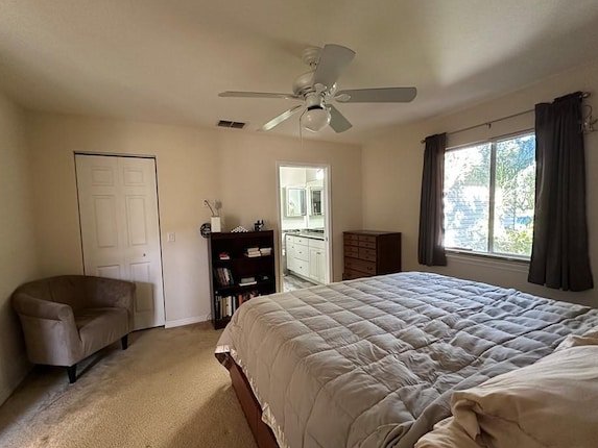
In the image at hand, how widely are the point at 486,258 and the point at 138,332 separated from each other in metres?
4.09

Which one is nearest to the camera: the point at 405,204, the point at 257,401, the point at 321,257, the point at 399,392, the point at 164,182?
the point at 399,392

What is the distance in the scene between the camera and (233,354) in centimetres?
202

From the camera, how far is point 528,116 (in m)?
2.76

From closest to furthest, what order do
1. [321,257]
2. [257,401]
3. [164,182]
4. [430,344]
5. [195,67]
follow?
1. [430,344]
2. [257,401]
3. [195,67]
4. [164,182]
5. [321,257]

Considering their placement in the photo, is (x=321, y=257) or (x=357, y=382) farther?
(x=321, y=257)

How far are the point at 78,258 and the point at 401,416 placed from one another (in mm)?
3509

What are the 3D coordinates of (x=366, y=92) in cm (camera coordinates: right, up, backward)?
(45, 88, -191)

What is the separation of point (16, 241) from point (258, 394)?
8.49 ft

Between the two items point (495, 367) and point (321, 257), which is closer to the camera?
point (495, 367)

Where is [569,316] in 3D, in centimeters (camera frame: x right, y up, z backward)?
(153, -53, -161)

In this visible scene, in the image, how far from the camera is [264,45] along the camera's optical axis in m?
1.91

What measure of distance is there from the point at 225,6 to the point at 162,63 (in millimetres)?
802

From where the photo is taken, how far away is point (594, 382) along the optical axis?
70 cm

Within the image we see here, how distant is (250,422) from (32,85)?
10.3 feet

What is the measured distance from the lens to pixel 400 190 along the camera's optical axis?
4.15 meters

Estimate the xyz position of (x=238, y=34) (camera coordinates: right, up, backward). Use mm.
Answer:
(-384, 1186, -1793)

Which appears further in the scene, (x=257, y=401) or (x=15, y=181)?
(x=15, y=181)

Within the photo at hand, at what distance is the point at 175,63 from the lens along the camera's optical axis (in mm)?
2086

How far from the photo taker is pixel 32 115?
9.36ft

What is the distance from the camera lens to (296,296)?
6.87 ft

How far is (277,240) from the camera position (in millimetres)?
4108

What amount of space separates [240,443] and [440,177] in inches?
133
